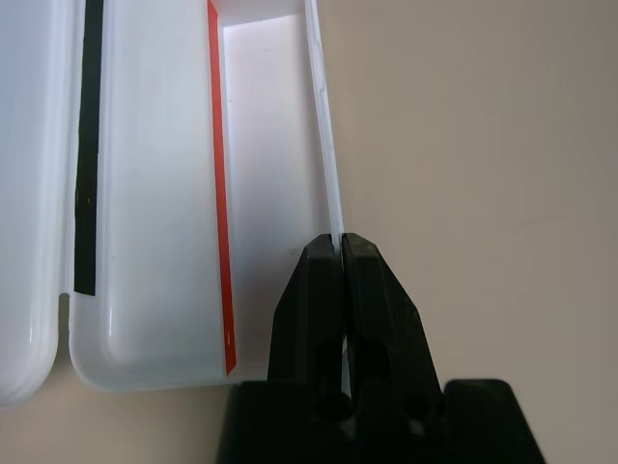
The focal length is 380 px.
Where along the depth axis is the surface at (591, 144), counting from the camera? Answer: 139 mm
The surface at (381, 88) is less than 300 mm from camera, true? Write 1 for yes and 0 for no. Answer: 1
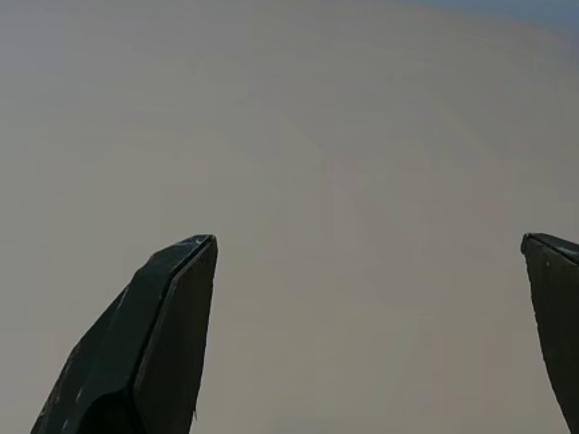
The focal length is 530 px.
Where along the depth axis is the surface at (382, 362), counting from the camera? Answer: 259 mm
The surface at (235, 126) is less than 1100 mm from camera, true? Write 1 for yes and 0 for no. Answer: 1
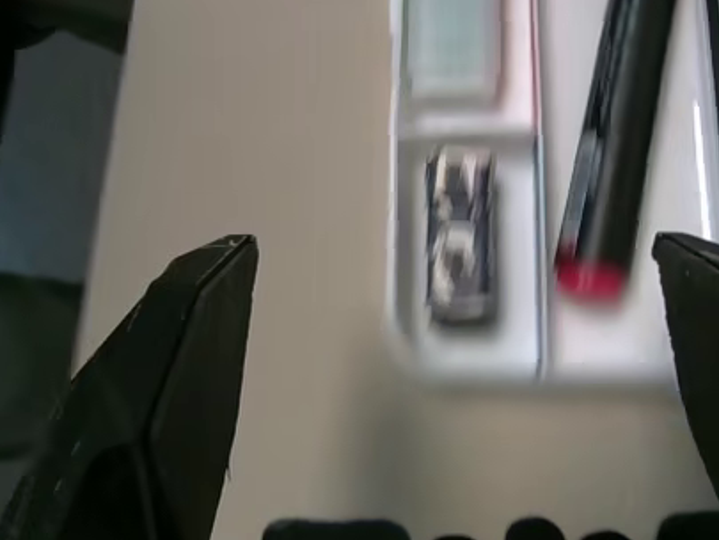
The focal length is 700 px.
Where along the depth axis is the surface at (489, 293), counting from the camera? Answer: 171 mm
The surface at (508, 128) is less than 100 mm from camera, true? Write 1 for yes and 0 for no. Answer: 0
